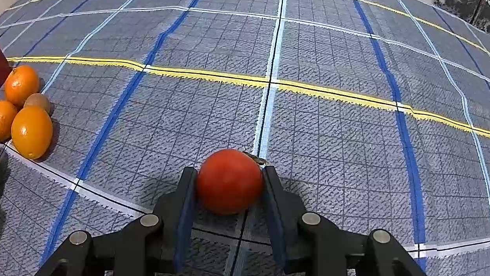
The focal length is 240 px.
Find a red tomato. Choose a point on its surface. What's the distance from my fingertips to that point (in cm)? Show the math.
Where the fingertips would meet: at (228, 178), depth: about 12.9 cm
Red tomato: at (230, 181), depth: about 10.0 cm
Ahead = object depth - fingertip depth = 10.0 - 12.9 = -2.9 cm
Right of the fingertips: about 0.1 cm
Down from the fingertips: about -0.7 cm
Total distance = sqrt(ahead^2 + right^2 + down^2) = sqrt((-2.9)^2 + 0.1^2 + (-0.7)^2) = 3.0 cm
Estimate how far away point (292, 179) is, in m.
0.126
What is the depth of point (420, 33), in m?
0.234
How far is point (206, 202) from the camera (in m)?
0.105
